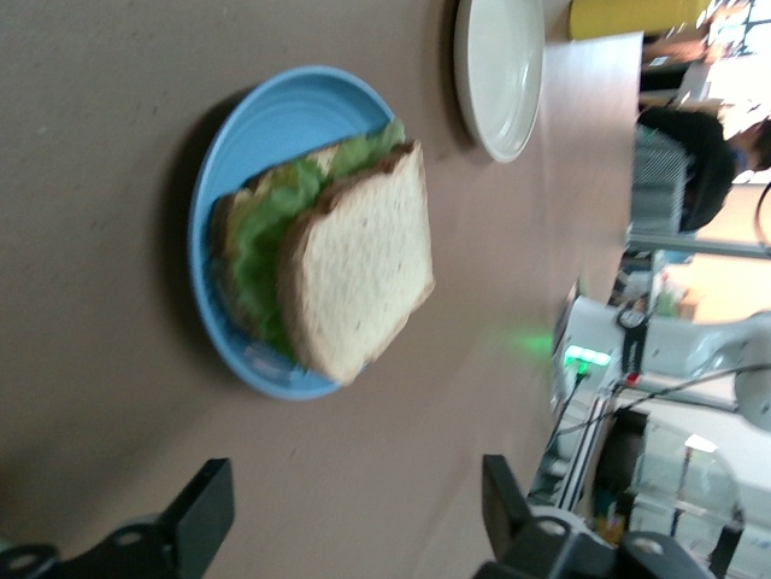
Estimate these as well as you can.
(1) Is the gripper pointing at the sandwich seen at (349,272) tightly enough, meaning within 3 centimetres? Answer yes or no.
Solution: No.
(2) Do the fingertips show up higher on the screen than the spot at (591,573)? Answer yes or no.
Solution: Yes.
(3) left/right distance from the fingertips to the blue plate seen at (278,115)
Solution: 5.4 centimetres to the left.
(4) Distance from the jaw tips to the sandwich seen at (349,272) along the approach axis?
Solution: 10.4 centimetres.
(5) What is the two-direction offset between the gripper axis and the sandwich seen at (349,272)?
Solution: 1.2 centimetres to the left, 6.6 centimetres up.
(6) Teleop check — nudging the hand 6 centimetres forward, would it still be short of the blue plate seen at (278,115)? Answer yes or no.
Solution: Yes.
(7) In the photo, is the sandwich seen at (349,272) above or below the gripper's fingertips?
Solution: Above.
